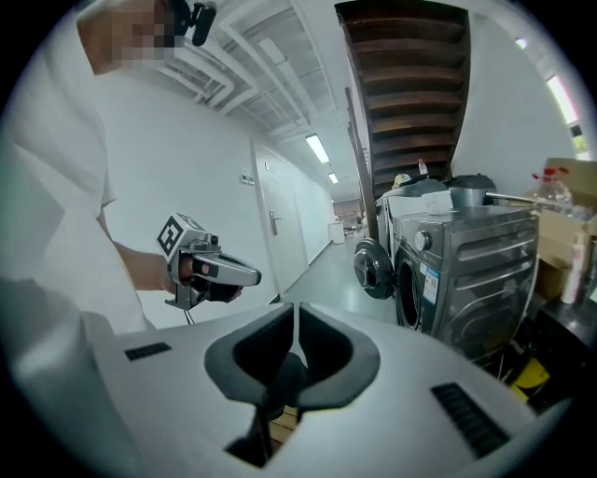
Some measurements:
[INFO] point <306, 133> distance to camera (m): 2.051
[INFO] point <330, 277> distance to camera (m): 2.176
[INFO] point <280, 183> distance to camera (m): 2.160
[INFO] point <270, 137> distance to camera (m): 2.042
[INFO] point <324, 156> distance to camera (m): 2.813
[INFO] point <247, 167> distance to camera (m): 1.491
